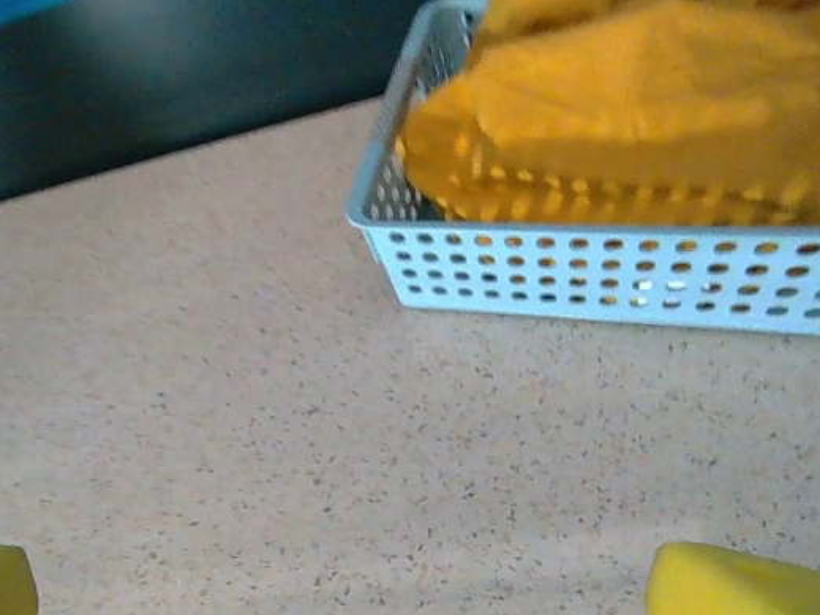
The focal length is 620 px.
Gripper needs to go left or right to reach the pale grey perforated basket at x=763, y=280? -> Right, that's it.
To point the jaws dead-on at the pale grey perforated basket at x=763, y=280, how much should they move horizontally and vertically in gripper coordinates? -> You'd move 19.1 cm right and 2.2 cm down.
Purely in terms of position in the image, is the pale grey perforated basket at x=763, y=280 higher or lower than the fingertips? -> The pale grey perforated basket at x=763, y=280 is higher in the image.
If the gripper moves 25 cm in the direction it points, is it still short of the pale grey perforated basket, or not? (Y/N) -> N
